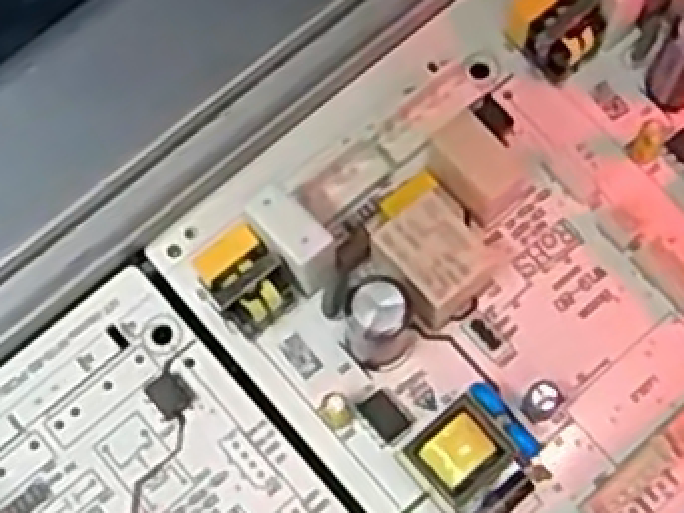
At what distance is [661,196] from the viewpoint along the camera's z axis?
0.24 meters

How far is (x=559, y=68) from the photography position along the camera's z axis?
239 mm

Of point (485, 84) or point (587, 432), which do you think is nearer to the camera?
point (587, 432)

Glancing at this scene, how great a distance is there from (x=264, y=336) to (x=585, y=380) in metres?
0.07

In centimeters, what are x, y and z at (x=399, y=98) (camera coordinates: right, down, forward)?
(1.2, -3.3, 24.5)

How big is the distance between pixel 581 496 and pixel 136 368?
91 mm

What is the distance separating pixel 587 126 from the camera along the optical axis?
0.24 m

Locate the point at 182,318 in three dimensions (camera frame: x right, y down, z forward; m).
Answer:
(-0.032, 0.013, 0.232)

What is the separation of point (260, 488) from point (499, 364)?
53 mm

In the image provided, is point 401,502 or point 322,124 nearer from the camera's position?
point 401,502

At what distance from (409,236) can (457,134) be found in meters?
0.02

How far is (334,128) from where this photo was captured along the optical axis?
0.797 ft

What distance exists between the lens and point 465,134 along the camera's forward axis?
0.23m

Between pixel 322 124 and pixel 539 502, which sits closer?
pixel 539 502

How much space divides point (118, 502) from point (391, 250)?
7.2 centimetres

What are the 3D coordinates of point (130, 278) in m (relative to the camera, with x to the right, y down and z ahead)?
(-0.043, 0.005, 0.236)

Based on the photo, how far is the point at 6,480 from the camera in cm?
22.4

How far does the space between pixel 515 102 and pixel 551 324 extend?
0.05m

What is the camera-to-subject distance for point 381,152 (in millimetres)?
240

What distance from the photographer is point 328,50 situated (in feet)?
0.79

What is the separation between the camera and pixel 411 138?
0.785 ft
